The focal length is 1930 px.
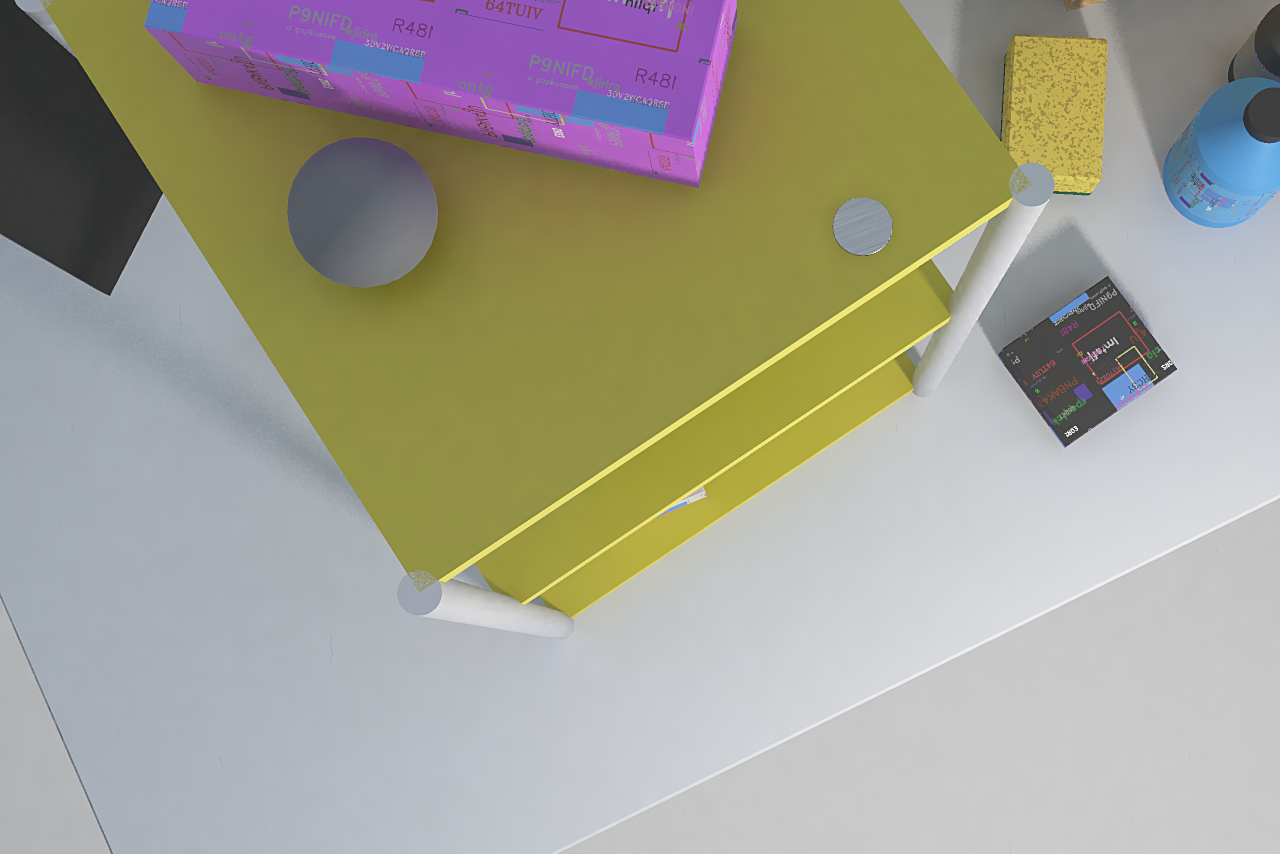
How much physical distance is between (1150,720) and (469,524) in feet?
4.951

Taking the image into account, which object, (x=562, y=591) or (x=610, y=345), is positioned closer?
(x=610, y=345)

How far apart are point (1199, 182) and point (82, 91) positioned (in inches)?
26.23

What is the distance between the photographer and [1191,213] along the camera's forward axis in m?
1.251

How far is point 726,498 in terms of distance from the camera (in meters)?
1.244

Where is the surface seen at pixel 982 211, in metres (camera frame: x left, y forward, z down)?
(-0.133, 0.747, -0.083)

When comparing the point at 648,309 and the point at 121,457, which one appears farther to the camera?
the point at 121,457

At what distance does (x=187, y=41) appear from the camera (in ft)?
2.341

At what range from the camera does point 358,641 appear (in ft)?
4.149

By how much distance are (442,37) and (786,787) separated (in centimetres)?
152.5

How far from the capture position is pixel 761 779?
6.923 feet

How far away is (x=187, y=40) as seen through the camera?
0.712 metres

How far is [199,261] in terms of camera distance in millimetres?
1304

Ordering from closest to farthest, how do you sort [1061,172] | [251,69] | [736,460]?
[251,69], [736,460], [1061,172]

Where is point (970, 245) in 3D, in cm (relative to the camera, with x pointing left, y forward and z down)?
(-21.8, 127.1, -12.0)

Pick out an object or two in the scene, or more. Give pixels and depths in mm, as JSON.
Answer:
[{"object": "bottle", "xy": [1227, 155], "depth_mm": 1154}, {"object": "ball", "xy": [362, 212], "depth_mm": 705}]

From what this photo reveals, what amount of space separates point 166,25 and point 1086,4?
75.6cm

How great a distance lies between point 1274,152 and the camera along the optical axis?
1143 mm
